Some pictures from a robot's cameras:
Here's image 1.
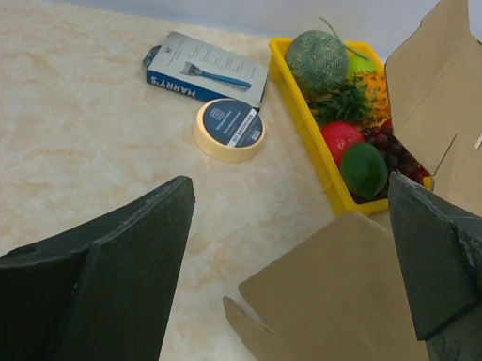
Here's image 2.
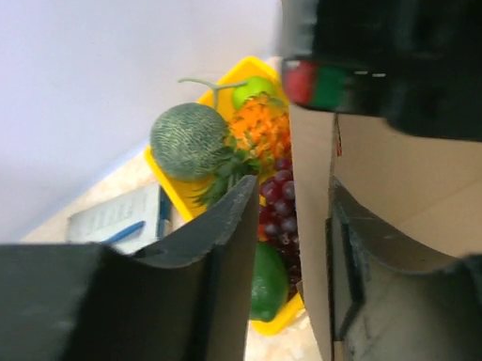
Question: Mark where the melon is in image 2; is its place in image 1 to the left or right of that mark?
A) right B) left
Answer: A)

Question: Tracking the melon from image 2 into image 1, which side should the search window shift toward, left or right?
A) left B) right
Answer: B)

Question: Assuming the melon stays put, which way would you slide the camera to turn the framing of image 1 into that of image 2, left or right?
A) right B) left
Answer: A)

